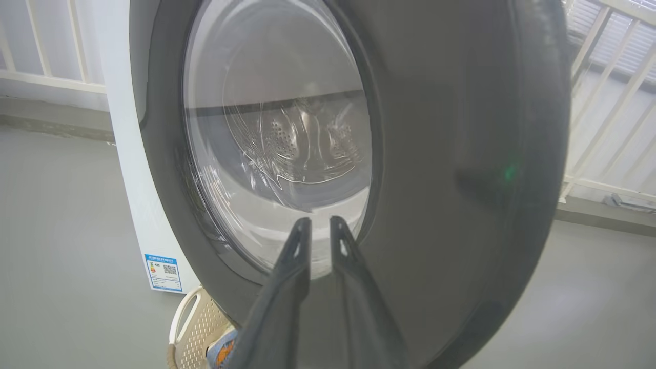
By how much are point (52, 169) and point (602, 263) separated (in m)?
2.244

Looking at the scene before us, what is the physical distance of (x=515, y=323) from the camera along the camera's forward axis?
68.6 centimetres

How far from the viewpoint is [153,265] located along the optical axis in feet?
1.741

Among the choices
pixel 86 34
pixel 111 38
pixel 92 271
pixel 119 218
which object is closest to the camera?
pixel 111 38

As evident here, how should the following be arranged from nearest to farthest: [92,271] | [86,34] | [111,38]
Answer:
[111,38]
[92,271]
[86,34]

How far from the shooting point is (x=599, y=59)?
1.026 metres

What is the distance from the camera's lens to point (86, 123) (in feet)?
3.759

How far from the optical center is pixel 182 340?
15.82 inches

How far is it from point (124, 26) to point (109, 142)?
3.724 ft

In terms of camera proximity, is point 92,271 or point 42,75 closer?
point 92,271

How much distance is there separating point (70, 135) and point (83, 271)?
91.5 centimetres

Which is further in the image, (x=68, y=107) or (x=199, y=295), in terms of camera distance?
(x=68, y=107)

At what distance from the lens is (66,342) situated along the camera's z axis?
1.500 feet

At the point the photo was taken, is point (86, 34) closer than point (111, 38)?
No

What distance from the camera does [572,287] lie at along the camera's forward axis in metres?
0.856

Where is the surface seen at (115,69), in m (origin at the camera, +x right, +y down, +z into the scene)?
(-0.298, -0.153, 0.352)

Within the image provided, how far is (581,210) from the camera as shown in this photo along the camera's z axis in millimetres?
1264

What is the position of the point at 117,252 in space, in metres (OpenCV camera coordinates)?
(-0.551, 0.199, 0.663)

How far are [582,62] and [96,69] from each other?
2130 millimetres

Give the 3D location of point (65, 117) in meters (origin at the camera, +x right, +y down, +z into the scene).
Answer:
(-1.215, -0.286, 1.147)

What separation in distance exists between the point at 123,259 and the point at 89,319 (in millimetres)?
169

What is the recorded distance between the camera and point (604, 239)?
3.927 feet

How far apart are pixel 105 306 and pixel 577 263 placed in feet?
5.143
